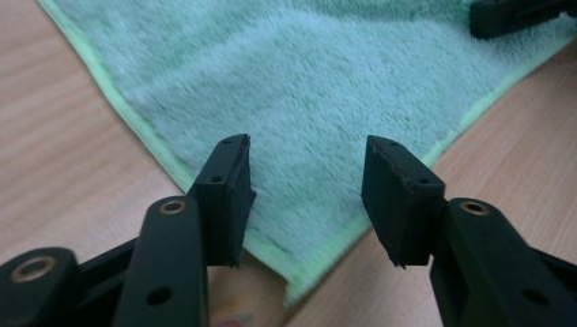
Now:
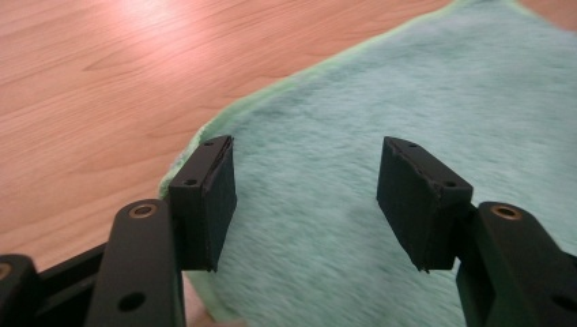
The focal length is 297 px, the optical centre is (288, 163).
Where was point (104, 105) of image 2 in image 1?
out of view
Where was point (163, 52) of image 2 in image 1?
out of view
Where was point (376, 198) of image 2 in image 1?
moved
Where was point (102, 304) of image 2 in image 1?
on the gripper
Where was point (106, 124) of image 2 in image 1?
out of view
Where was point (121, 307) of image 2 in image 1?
on the gripper
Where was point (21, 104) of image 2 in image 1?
out of view
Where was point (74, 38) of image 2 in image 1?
out of view
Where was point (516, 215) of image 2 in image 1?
on the gripper
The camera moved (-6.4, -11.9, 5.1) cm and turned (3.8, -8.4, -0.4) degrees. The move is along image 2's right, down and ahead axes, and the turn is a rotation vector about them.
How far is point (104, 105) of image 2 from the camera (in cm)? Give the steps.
In image 1: out of view, so can't triangulate
Depth by eye ≈ 13.9 cm
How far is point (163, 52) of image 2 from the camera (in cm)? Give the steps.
In image 1: out of view, so can't triangulate
Depth by eye ≈ 15.8 cm
